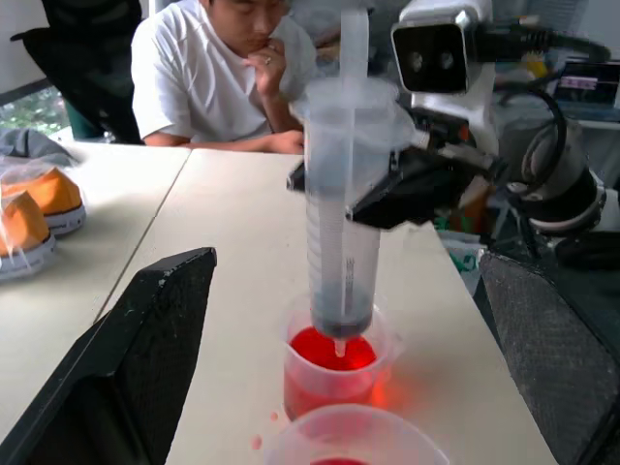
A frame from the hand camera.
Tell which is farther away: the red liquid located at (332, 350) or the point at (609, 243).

the point at (609, 243)

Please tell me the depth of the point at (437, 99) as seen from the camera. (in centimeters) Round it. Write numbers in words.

twenty-three centimetres

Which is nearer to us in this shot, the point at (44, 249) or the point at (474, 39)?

the point at (474, 39)

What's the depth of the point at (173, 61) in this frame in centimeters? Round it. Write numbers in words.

eighty-three centimetres

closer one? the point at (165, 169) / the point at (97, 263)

the point at (97, 263)

